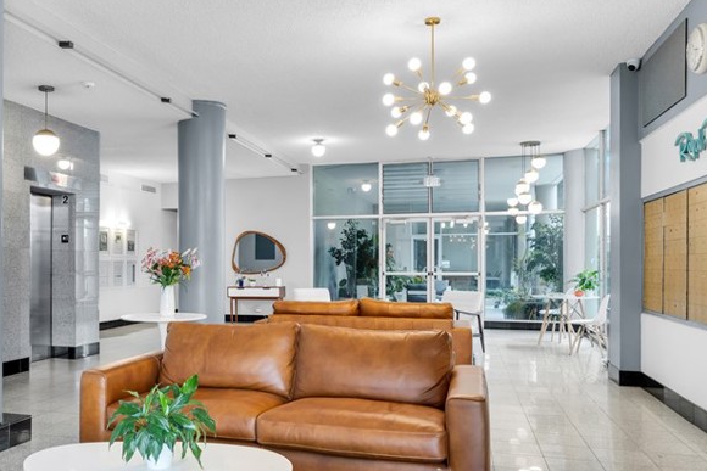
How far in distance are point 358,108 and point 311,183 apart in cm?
510

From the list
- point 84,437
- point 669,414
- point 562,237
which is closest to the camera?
point 84,437

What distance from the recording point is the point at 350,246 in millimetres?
13566

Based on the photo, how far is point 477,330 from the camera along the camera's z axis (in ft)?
33.9

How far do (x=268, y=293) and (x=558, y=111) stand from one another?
18.4 ft

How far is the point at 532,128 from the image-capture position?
33.9 ft

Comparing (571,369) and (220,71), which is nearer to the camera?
(220,71)

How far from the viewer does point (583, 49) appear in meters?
6.69

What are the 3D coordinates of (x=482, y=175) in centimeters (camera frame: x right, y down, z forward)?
(239, -113, 1295)

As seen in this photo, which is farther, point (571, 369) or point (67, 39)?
point (571, 369)

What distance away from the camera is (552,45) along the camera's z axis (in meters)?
6.53

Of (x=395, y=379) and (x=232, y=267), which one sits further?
(x=232, y=267)

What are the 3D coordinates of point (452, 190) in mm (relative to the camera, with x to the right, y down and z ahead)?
(1869, -868, 13115)

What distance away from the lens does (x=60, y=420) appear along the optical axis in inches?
187

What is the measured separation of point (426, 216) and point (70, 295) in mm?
7343

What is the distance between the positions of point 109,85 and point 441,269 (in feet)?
26.5

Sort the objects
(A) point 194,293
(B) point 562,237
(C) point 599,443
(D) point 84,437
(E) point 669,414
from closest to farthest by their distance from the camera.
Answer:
(D) point 84,437 → (C) point 599,443 → (E) point 669,414 → (A) point 194,293 → (B) point 562,237

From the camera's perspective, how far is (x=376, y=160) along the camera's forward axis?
13.1 meters

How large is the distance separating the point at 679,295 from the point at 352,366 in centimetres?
348

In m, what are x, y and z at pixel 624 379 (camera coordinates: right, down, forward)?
(2.73, 1.50, 7.08)

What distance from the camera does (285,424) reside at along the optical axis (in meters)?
3.30

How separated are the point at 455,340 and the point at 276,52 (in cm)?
336

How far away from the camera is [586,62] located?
715 cm
